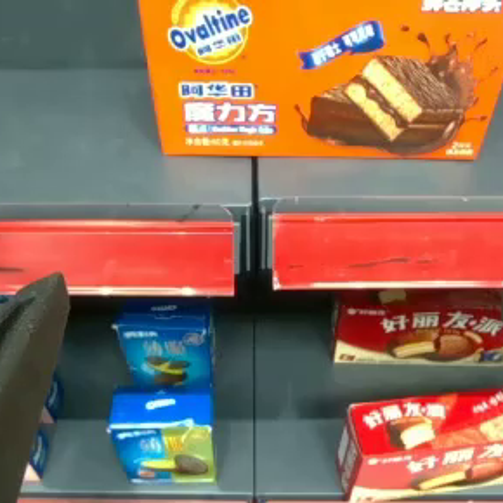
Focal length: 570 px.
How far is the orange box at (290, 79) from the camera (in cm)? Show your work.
Physical span: about 17.5 cm
Edges: (151, 79), (502, 79)
Apparent span = 502 - 151 = 351 px
Distance = focal length * physical span / apparent span = 570 * 17.5 / 351 = 28.4 cm
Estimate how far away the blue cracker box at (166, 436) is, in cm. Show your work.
Physical span: about 9.4 cm
Edges: (111, 436), (210, 436)
Apparent span = 210 - 111 = 99 px
Distance = focal length * physical span / apparent span = 570 * 9.4 / 99 = 54.1 cm
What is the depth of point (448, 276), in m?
0.307
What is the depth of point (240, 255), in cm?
31.1
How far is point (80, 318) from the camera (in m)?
0.746
